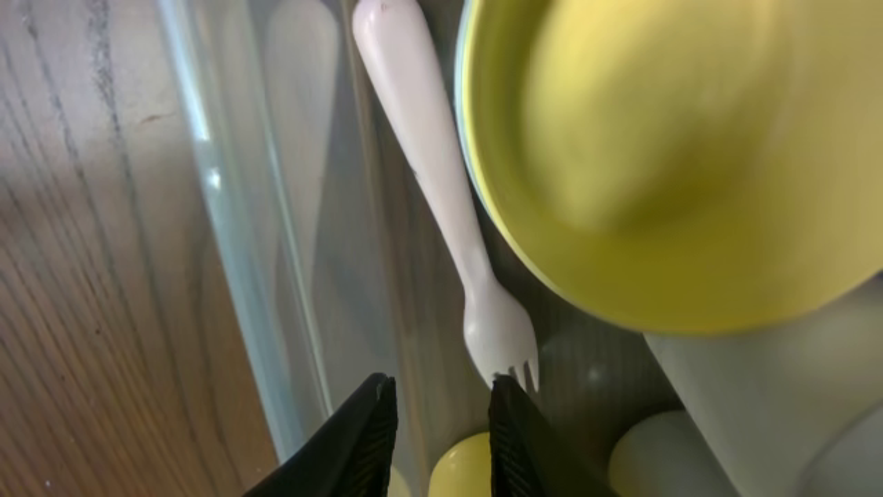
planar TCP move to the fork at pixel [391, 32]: 1.5 centimetres to the left / 7.4 centimetres up.
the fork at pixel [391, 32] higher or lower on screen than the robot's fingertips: Higher.
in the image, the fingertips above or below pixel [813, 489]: Above.
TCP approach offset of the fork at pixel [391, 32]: 8.2 centimetres.
